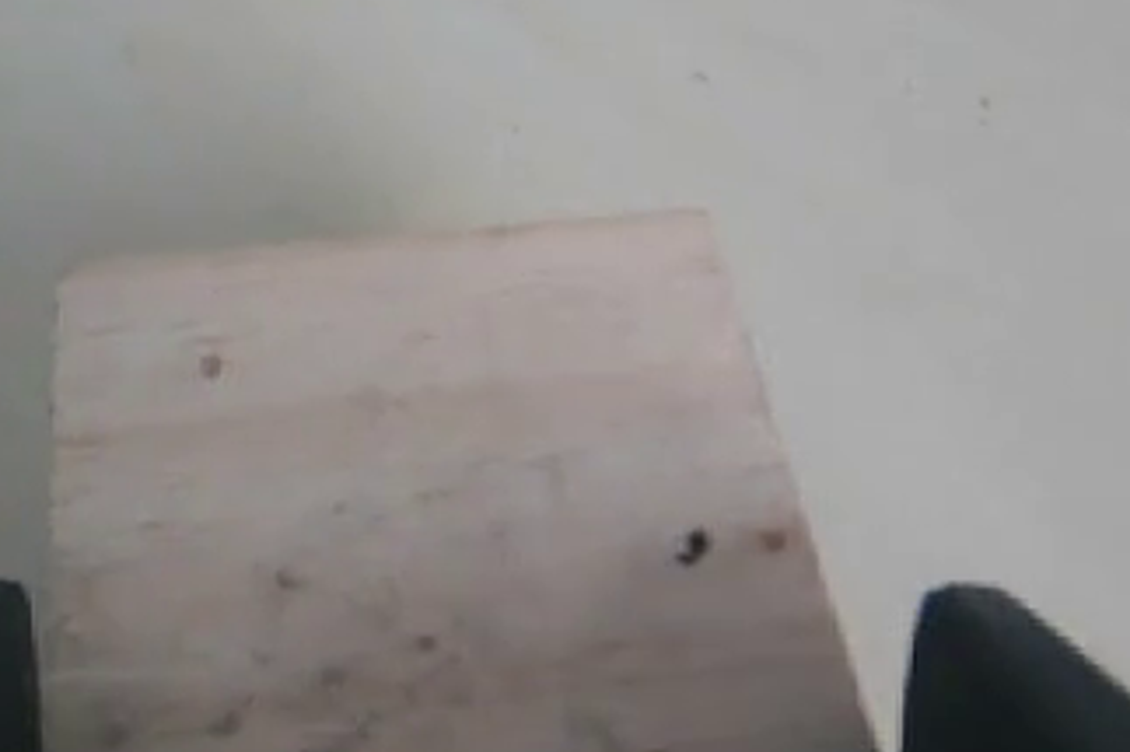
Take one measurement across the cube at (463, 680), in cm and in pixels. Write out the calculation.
True size ≈ 5.8 cm
Opposite edges: (45, 714), (844, 650)
Size in the image = √((844 − 45)² + (714 − 650)²) = 802 px
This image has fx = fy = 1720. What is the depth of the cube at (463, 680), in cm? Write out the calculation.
Depth = focal length × true size / size in the image = 1720 × 5.8 / 802 = 12.4 cm
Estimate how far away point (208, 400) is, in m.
0.142
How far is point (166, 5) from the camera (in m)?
0.266
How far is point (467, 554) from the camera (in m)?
0.132
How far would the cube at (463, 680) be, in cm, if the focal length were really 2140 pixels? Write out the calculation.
Depth = focal length × true size / size in the image = 2140 × 5.8 / 802 = 15.5 cm
